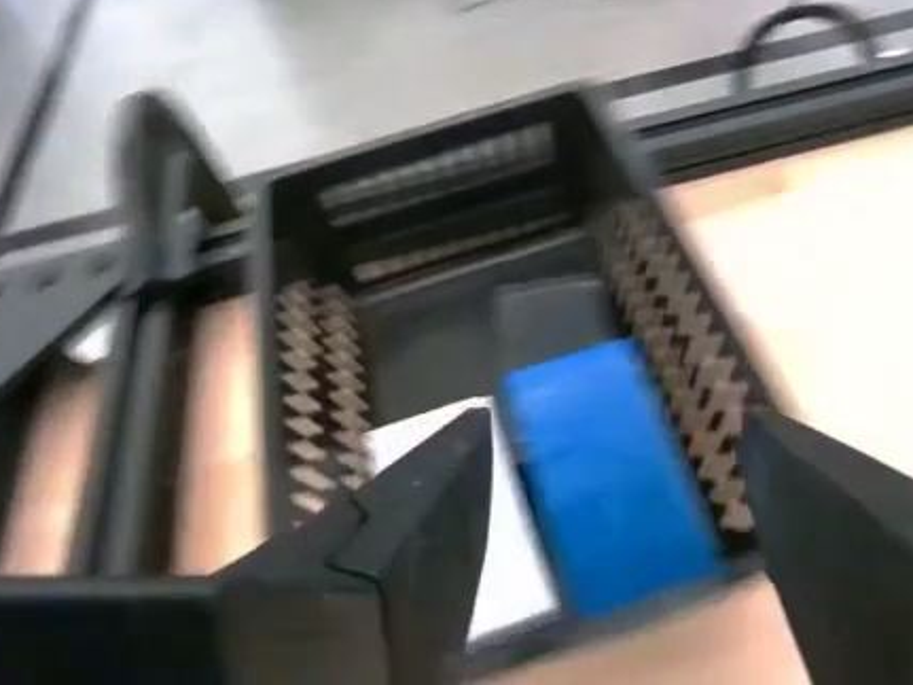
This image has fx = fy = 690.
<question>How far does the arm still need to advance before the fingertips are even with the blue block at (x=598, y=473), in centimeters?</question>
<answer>Approximately 3.9 cm.</answer>
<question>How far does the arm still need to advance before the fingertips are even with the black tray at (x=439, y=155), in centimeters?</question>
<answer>Approximately 13.3 cm.</answer>
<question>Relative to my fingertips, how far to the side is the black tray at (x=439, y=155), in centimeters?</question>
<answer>4.7 cm to the left.</answer>
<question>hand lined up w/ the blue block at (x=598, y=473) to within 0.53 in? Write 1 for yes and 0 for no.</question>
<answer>0</answer>
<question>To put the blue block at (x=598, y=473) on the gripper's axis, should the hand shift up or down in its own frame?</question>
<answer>Down.</answer>
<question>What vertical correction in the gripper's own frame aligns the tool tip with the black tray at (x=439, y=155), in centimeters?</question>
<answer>2.6 cm up.</answer>
